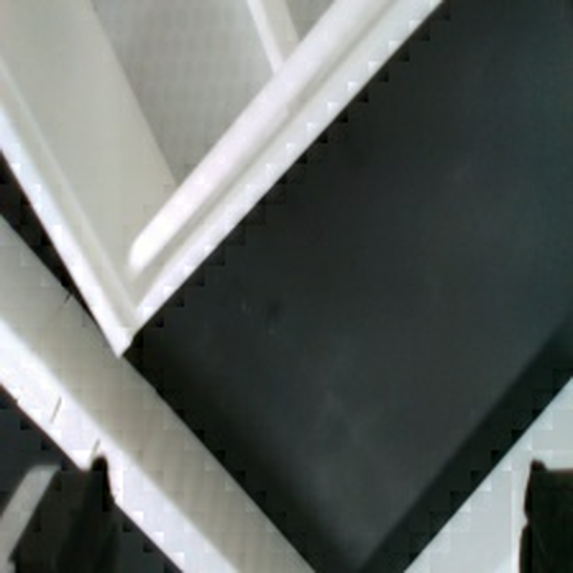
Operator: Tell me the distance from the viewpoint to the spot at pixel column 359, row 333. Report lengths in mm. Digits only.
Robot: 200
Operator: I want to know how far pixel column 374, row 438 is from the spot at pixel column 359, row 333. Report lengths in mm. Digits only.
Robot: 39
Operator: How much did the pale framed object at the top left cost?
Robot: The photo can't show what it cost.
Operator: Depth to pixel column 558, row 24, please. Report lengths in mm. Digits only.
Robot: 157
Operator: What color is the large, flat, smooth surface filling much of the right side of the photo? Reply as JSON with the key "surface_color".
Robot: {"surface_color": "black"}
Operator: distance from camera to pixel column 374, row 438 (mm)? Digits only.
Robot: 217
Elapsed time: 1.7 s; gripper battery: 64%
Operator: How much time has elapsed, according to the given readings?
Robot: 1.7 s
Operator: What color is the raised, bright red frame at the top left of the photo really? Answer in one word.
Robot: White
